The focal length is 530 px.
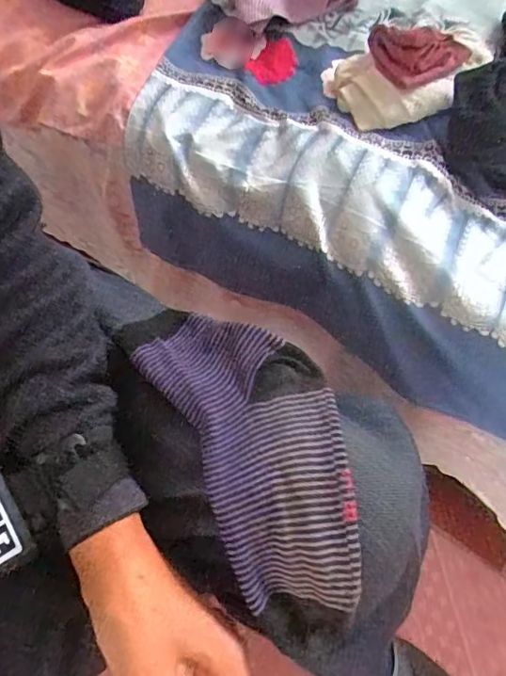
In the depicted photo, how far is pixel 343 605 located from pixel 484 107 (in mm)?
510

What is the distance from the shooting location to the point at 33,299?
12.56 inches

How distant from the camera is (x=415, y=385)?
61.8 centimetres

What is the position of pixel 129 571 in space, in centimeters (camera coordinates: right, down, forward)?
(-6.7, 12.6, 28.8)

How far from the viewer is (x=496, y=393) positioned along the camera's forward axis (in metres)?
0.566

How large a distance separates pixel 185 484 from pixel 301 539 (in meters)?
0.076

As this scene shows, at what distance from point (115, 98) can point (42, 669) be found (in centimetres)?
59.2

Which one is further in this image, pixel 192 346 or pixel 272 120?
pixel 272 120

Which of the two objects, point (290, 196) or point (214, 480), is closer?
point (214, 480)

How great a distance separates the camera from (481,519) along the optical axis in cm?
87.4

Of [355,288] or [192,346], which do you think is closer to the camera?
[192,346]

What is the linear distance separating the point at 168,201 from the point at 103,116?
129 millimetres

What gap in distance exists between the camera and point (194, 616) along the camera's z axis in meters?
0.294

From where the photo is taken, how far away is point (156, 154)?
64.9cm

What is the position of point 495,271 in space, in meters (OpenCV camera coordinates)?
(0.256, -0.070, 0.561)

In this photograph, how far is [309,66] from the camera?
0.658 metres

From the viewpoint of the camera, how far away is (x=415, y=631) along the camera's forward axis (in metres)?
0.863

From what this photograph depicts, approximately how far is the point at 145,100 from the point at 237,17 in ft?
0.541

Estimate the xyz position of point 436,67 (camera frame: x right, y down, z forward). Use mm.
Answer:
(200, -294, 578)

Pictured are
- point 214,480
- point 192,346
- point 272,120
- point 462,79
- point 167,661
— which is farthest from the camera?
point 272,120

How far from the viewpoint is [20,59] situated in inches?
25.90

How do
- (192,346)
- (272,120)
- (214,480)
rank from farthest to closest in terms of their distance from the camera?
(272,120) > (192,346) > (214,480)

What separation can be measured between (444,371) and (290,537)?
13.88 inches
